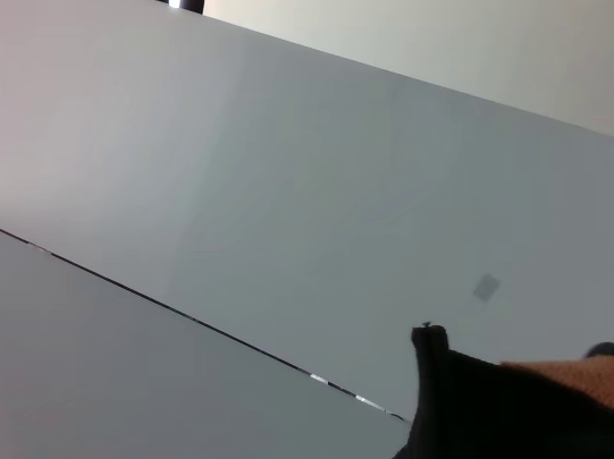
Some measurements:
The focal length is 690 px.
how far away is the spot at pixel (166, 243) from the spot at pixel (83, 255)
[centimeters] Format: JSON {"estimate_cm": 14.2}
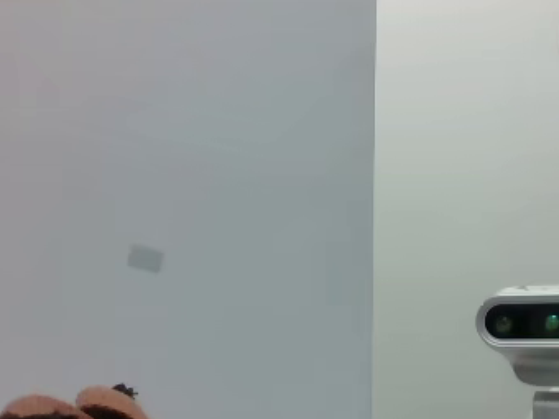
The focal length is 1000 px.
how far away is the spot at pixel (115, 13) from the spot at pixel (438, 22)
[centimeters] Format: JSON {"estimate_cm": 157.0}
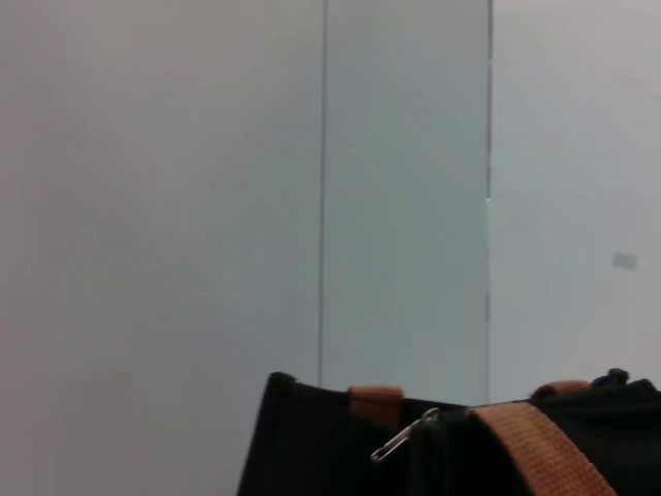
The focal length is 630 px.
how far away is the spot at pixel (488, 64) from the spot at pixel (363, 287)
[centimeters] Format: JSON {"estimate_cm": 47.0}
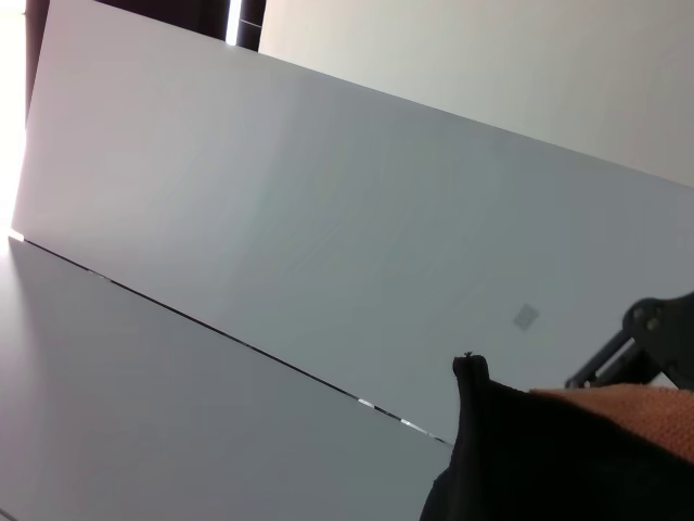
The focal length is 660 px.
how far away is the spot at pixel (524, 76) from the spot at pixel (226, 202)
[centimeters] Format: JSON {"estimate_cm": 170.4}
